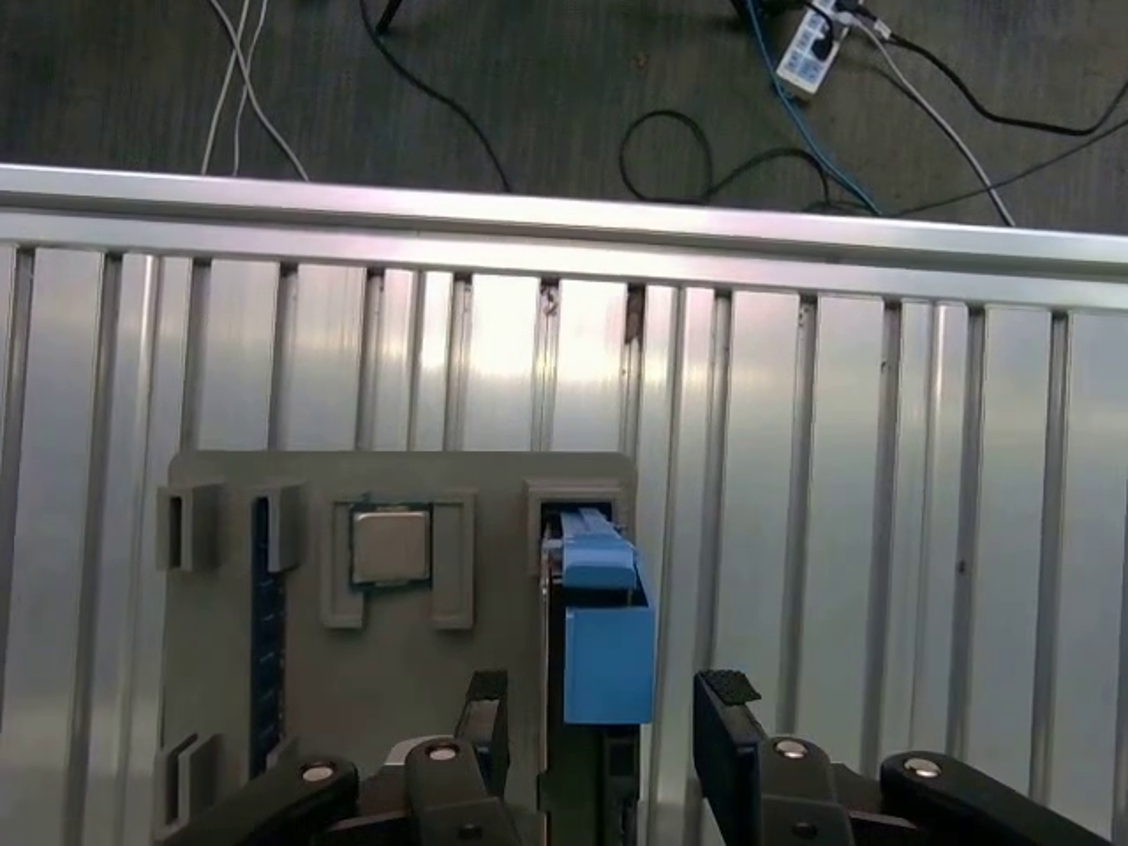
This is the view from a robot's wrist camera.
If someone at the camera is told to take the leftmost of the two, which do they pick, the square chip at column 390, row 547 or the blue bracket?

the square chip

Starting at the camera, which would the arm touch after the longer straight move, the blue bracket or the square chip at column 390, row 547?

the square chip

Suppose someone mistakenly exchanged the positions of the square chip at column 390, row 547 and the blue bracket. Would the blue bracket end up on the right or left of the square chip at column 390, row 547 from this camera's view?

left

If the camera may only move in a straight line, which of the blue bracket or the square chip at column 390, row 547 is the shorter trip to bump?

the blue bracket

